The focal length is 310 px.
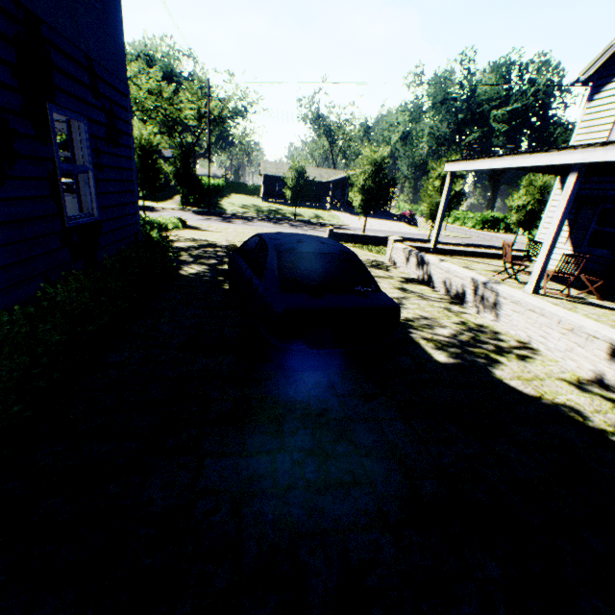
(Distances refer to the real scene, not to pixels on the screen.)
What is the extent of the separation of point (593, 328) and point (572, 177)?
4229 mm

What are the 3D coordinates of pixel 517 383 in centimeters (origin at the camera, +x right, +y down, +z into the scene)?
(318, 116, 466)

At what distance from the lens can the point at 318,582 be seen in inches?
79.0

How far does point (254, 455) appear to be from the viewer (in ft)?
9.48

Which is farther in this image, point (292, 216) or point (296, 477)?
point (292, 216)

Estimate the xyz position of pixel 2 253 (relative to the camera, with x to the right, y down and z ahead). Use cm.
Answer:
(-336, -60, 339)

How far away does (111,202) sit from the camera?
5969 millimetres

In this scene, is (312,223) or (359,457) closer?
(359,457)

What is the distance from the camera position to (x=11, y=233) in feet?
11.5

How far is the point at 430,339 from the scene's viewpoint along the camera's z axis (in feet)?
19.1

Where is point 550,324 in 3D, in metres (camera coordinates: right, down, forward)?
(4.55, 0.32, 5.77)

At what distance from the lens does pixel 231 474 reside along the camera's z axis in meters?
2.68

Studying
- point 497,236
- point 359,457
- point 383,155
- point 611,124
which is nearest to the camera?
point 359,457

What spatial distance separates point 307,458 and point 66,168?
203 inches

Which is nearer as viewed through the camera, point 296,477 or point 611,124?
point 296,477

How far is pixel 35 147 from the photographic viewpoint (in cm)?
382

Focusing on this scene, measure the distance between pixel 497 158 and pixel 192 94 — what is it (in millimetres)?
33933

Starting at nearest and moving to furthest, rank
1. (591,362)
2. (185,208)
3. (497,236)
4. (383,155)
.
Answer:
(591,362), (383,155), (185,208), (497,236)

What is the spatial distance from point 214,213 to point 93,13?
28723 mm

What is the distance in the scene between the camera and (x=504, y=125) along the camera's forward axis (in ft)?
233

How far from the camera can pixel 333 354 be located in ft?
12.3

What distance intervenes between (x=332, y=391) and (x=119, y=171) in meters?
6.10

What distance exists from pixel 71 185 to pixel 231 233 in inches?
817
